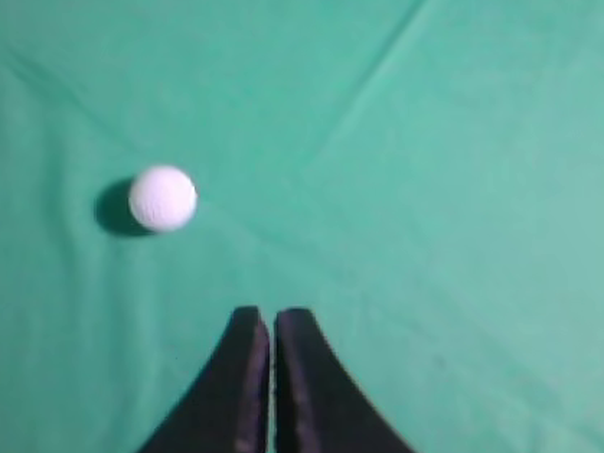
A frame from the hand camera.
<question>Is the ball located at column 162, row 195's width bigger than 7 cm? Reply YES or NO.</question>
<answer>NO</answer>
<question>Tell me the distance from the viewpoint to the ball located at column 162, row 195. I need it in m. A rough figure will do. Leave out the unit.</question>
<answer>0.42</answer>
